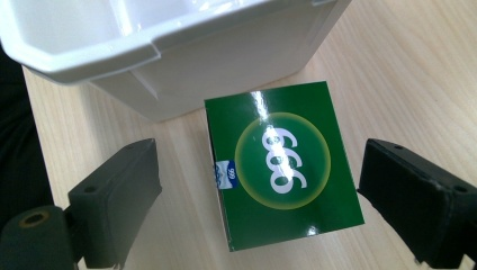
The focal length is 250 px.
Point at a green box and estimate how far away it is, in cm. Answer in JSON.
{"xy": [288, 198], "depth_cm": 13.3}
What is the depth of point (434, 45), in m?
0.232
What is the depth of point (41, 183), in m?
0.273
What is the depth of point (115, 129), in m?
0.217
